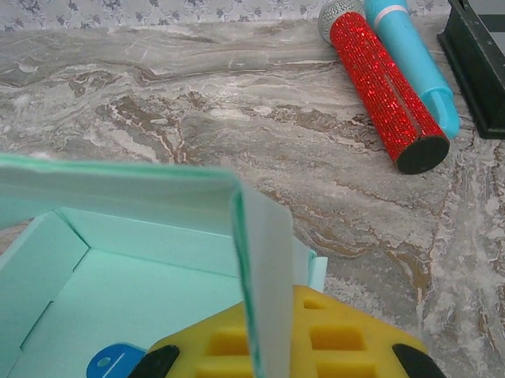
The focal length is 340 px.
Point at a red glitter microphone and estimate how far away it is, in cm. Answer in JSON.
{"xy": [417, 144], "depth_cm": 22.3}
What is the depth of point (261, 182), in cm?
25.1
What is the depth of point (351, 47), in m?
0.31
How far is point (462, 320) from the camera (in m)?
0.18
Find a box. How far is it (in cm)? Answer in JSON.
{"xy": [133, 251], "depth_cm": 20.3}
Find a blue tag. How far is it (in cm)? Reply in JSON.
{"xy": [109, 367], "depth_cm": 16.5}
